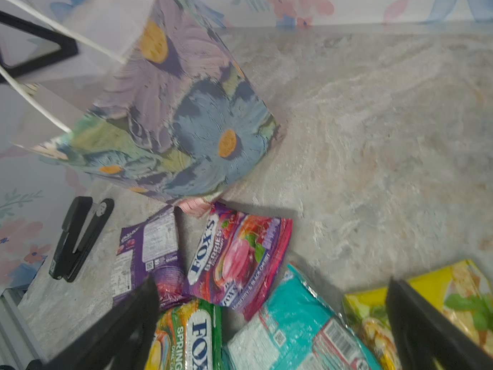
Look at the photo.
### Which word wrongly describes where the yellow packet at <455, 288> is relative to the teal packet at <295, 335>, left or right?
left

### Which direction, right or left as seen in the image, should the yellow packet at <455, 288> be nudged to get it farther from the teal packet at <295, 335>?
right

